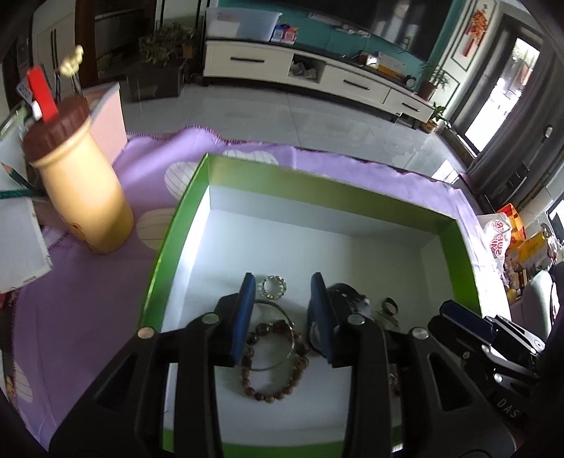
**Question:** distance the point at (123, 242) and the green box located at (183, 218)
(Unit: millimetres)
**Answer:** About 99 mm.

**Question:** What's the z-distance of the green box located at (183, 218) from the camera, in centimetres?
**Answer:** About 13.8 cm.

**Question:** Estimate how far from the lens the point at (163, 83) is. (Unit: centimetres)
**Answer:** About 104.0 cm.

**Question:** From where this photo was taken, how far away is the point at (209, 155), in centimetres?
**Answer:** About 15.9 cm.

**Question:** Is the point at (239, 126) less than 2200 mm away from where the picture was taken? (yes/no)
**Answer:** Yes.

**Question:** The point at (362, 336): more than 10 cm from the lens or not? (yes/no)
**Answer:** No.

